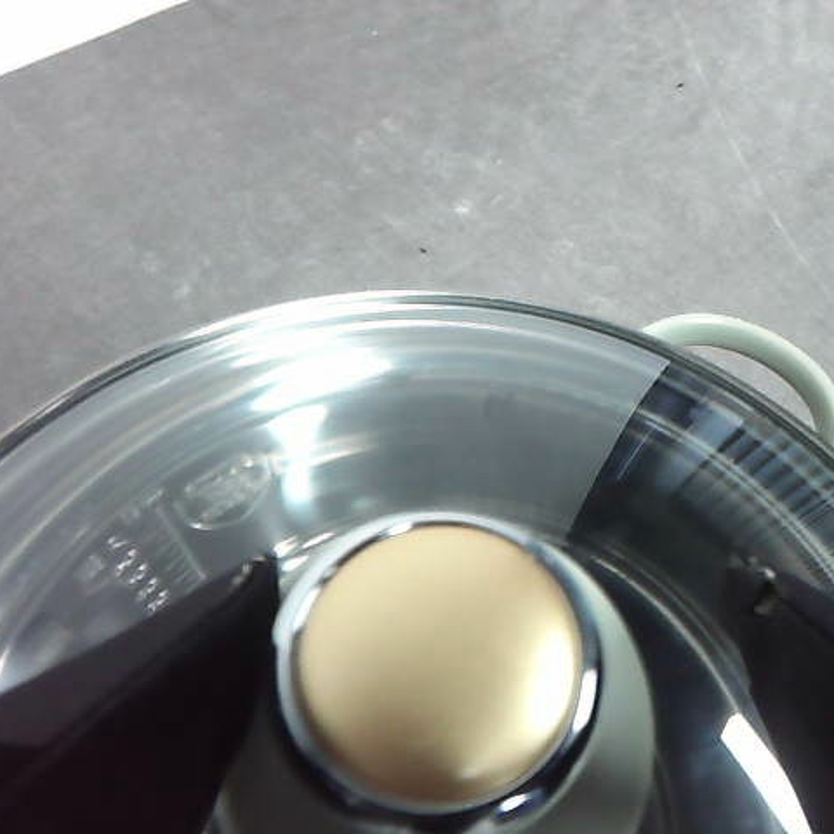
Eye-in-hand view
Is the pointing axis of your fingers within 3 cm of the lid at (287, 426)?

Nope

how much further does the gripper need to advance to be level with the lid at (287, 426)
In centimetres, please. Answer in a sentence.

Measured along the approach axis, the fingertips are short of the lid at (287, 426) by 7.6 cm.

